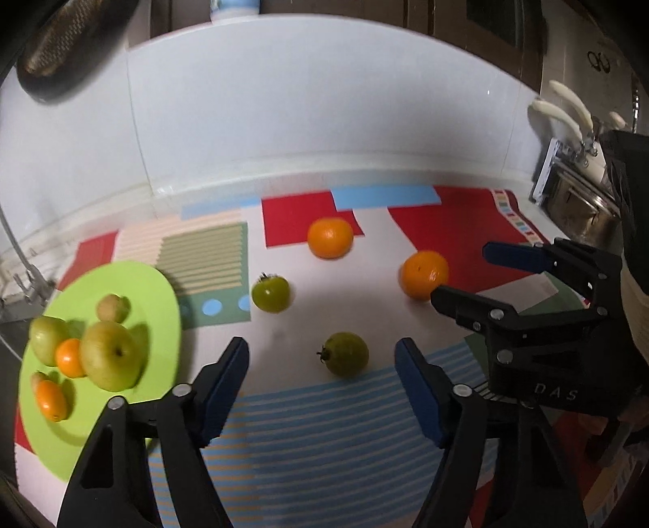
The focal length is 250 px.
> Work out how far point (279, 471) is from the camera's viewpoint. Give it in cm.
10.7 centimeters
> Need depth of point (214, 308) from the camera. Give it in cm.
18.9 centimeters
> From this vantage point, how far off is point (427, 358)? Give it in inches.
6.3 inches
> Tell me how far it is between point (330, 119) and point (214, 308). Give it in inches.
9.8 inches
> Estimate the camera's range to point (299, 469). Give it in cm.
10.9 centimeters
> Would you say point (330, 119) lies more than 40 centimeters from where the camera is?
no
